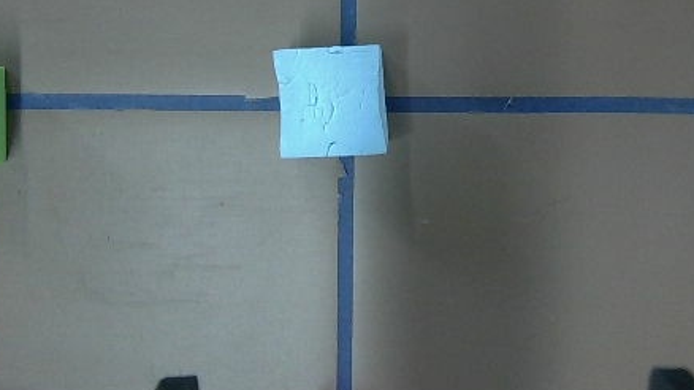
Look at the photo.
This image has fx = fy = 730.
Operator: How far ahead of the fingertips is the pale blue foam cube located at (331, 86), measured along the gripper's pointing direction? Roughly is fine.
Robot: around 10 in
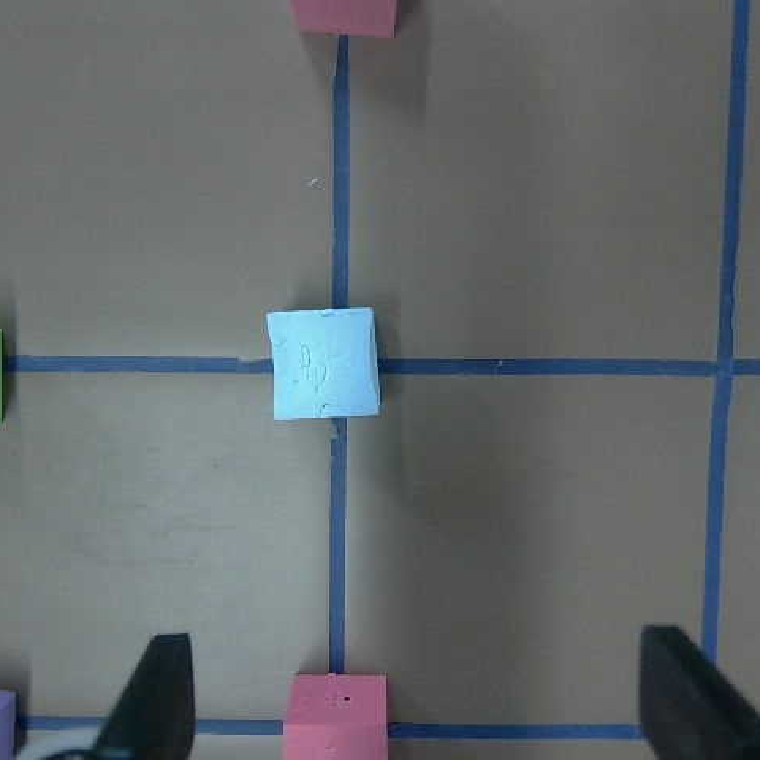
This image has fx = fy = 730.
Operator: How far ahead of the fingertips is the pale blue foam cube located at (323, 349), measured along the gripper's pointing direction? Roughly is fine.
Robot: around 10 in
